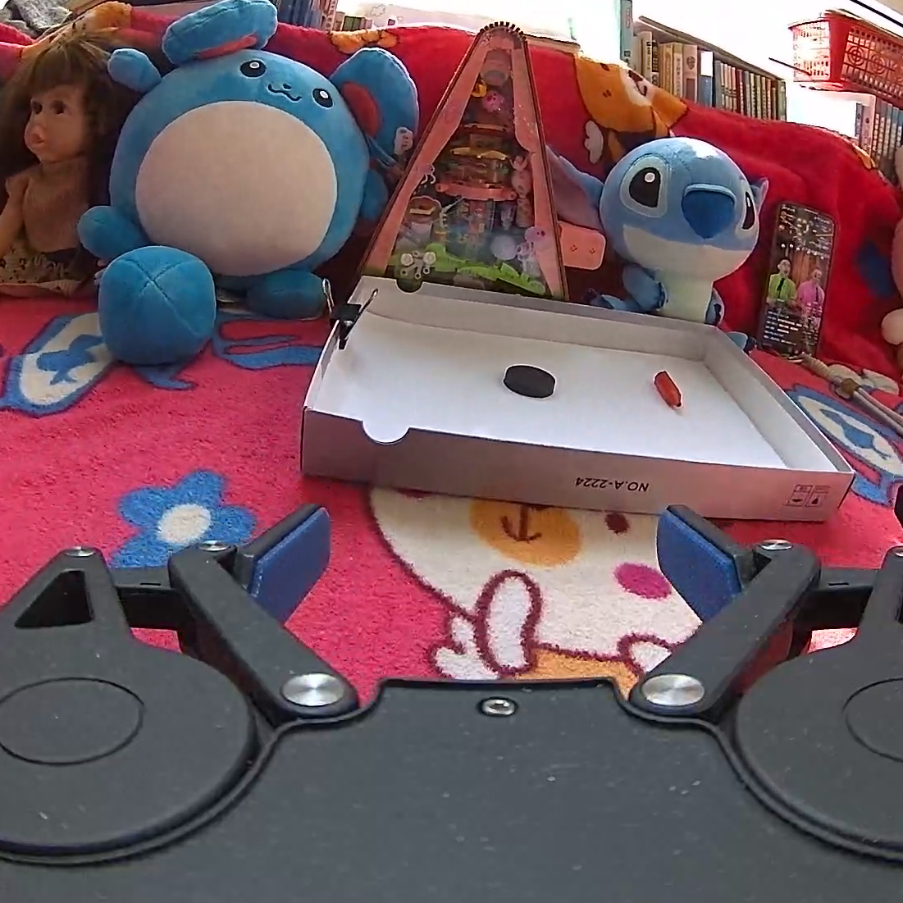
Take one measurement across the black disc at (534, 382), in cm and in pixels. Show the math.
True size ≈ 3.3 cm
Edges: (504, 376), (554, 386)
Size in the image = √((554 - 504)² + (386 - 376)²) = 51 px
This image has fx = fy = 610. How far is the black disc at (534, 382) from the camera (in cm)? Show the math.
Depth = focal length × true size / size in the image = 610 × 3.3 / 51 = 39.5 cm
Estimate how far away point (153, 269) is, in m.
0.311
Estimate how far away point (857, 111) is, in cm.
56.7
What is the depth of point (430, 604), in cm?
21.8
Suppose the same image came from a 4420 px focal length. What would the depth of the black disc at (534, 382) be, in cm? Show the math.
Depth = focal length × true size / size in the image = 4420 × 3.3 / 51 = 286.0 cm
